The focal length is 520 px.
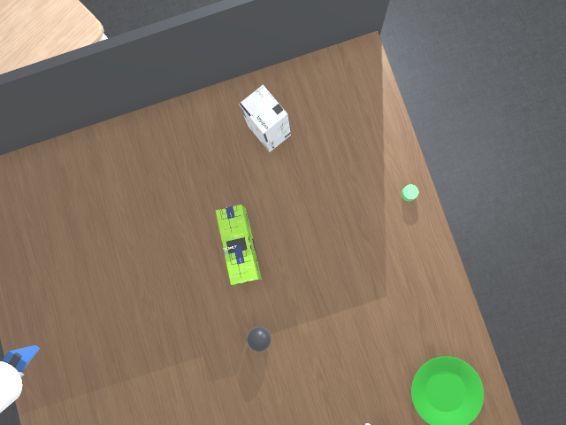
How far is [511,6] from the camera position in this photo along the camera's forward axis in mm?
2102

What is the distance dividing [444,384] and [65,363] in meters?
0.89

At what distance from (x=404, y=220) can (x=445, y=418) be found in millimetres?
455

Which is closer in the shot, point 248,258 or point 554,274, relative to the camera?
point 248,258

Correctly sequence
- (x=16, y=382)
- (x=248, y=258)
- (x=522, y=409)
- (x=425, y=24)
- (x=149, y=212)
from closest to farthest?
(x=16, y=382), (x=248, y=258), (x=149, y=212), (x=522, y=409), (x=425, y=24)

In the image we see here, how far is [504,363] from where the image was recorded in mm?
1940

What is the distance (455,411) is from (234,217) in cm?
66.1

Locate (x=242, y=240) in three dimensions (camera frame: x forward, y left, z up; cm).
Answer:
(116.3, 8.9, -6.2)

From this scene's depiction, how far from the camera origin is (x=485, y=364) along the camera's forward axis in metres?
1.19

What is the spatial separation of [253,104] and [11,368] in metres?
0.67

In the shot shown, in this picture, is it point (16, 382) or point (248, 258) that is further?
point (248, 258)

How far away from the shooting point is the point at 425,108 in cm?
207.1

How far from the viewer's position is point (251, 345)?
1.18 m

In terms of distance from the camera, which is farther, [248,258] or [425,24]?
[425,24]

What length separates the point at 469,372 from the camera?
3.867 ft

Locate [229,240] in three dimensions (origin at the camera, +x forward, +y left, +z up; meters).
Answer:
(1.165, 0.119, -0.062)

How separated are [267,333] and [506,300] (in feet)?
3.85

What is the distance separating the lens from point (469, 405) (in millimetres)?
1175

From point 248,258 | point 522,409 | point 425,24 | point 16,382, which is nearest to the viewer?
point 16,382

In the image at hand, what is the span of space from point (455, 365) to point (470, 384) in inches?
2.13

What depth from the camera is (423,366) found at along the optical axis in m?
1.18

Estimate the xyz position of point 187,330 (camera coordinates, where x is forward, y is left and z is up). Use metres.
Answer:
(1.240, 0.227, -0.280)

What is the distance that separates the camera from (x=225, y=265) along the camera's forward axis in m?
1.25
